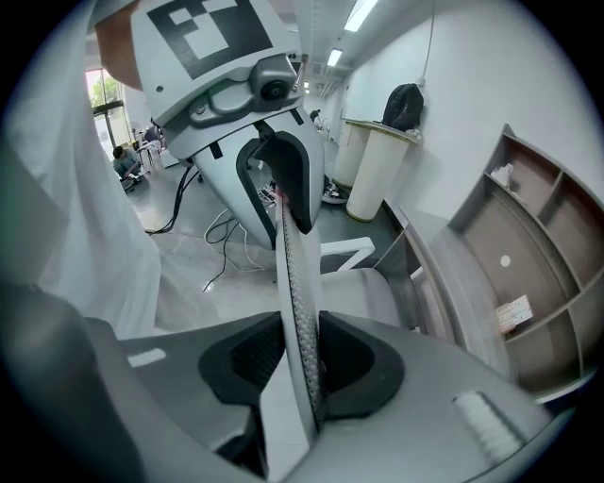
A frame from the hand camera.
camera proximity the spot at 328,108 vs the spot at 327,164 ... the spot at 327,164
nearest pick (the spot at 275,318, the spot at 356,130) ... the spot at 275,318
extra depth of the spot at 286,191 over the spot at 241,114 ... 0.066 metres
the spot at 176,257 camera distance ... 1.050 metres
